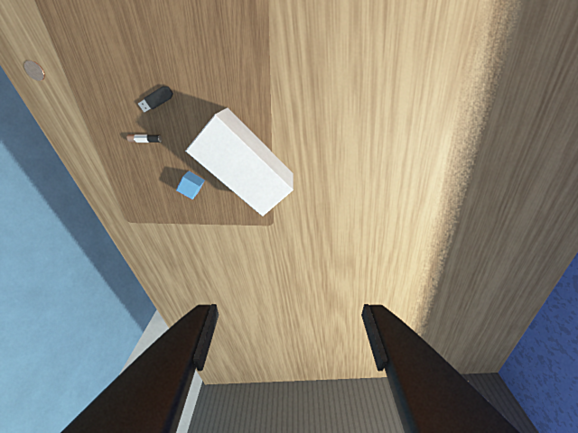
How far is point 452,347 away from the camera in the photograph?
0.599 metres

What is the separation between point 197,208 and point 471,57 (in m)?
0.430

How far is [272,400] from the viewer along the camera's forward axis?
66.9 cm

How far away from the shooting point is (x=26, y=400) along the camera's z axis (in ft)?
1.800

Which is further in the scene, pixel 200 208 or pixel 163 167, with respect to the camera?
pixel 200 208

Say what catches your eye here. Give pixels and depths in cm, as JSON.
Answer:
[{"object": "block", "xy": [242, 161], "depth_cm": 29.0}, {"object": "coin", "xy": [34, 70], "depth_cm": 29.5}, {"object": "battery", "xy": [144, 138], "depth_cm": 32.8}, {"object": "plug", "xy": [156, 98], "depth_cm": 30.4}]

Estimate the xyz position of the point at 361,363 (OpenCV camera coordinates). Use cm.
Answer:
(20.0, 40.7, 64.7)

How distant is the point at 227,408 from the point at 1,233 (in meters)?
0.707

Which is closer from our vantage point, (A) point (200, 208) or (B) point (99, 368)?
(A) point (200, 208)

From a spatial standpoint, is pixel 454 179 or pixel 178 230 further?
pixel 178 230

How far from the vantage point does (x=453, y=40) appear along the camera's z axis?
274mm

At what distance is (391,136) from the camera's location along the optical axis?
0.331 metres

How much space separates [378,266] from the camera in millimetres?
459

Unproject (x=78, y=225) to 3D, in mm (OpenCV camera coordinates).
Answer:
(-638, 29, 711)

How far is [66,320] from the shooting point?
2.139 ft

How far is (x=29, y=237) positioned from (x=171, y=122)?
0.578 m

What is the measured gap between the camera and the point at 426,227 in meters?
0.410

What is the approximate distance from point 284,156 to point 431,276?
380 millimetres
